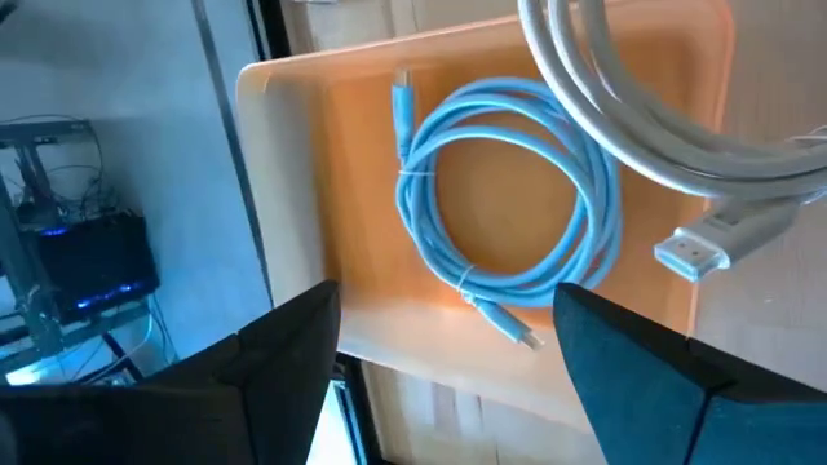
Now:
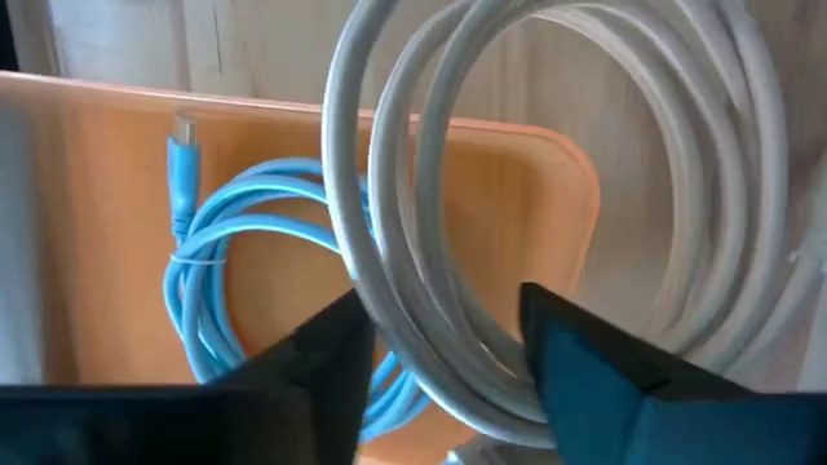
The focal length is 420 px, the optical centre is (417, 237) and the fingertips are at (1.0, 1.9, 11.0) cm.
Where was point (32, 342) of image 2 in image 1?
[315, 244]
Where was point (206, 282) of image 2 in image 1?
[423, 191]
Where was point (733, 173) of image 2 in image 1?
out of view
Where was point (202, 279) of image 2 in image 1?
[421, 188]
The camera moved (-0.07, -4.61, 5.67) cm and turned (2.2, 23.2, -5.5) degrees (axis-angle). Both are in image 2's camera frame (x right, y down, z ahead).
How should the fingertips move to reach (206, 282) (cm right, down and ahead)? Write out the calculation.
Match in image 1: (423, 191)
Lens distortion: small
Without the rotation = (423, 191) rotated by (-2.2, -23.2, 5.5) degrees = (249, 197)
Disparity in y = 197 - 282 = -85 px
Pixels from centre = 197 - 237 = -40 px
Depth = (focal length × move down - pixels from centre × move ahead) / disparity = (420 × (-4.61) - (-40) × 5.67) / (-85) = (-1936.2 - (-226.8)) / (-85) = -1709.4 / (-85) = 20.1 cm
Right of the camera = (x - centre x) × depth / focal length = (206 - 417) × 20.1 / 420 = -10.1 cm
Down from the camera = (y - centre y) × depth / focal length = (282 - 237) × 20.1 / 420 = 2.2 cm
From the fingertips = (right, down, depth) - fingertips = (-10.1, 2.2, 20.1) - (1.0, 1.9, 11.0) = (-11.1, 0.3, 9.1) cm
Between the fingers? no
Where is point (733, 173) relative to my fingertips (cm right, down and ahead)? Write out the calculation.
Match in image 1: out of view, so can't triangulate
Depth ≈ 12.9 cm
Right of the camera ≈ 9.9 cm
Down from the camera ≈ -2.0 cm
From the fingertips = (right, down, depth) - fingertips = (9.9, -2.0, 12.9) - (1.0, 1.9, 11.0) = (8.9, -3.9, 1.9) cm
Between the fingers? no
